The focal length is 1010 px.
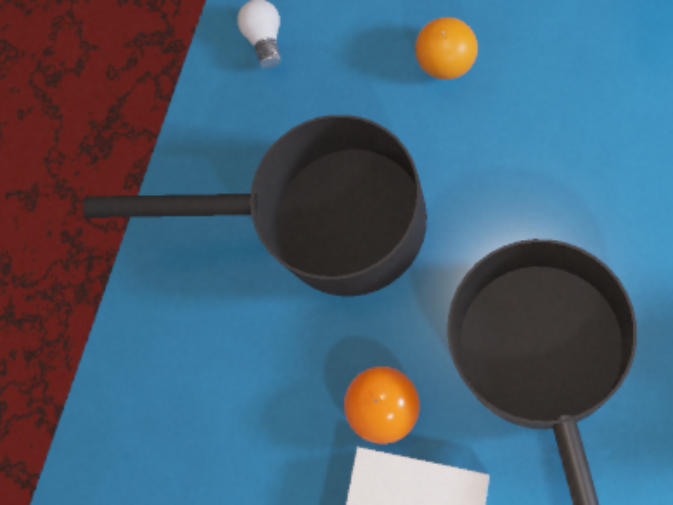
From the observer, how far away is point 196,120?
1148mm

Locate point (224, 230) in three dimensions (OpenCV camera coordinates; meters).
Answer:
(-0.123, -0.024, 1.109)

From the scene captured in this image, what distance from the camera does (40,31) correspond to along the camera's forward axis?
6.465 feet

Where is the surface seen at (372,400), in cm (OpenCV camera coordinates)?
(3.4, 13.9, 96.8)

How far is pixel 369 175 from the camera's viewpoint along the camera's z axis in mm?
1090

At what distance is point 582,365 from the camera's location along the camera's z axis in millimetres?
1002

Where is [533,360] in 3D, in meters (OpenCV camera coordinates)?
(0.196, 0.107, 1.012)

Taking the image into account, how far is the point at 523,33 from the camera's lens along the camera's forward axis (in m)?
1.100

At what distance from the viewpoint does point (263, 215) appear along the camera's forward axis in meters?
1.043

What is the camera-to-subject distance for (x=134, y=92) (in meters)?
1.900

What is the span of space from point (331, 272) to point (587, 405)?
0.954 feet

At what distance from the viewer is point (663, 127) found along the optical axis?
1.047 m

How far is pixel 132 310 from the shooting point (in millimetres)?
1107
